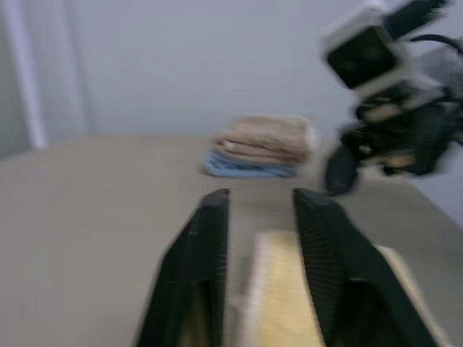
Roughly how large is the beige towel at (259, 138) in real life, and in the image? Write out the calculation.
True span ≈ 13.4 cm
Opposite edges: (217, 136), (310, 141)
Span in the image = √((310 - 217)² + (141 - 136)²) = 93 px
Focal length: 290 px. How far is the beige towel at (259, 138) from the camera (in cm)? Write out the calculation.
Depth = focal length · true span / span in the image = 290 · 13.4 / 93 = 41.8 cm
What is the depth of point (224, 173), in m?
0.449
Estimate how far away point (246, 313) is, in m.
0.202
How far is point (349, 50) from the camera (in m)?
0.196
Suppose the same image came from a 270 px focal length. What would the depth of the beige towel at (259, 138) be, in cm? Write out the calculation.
Depth = focal length · true span / span in the image = 270 · 13.4 / 93 = 38.9 cm
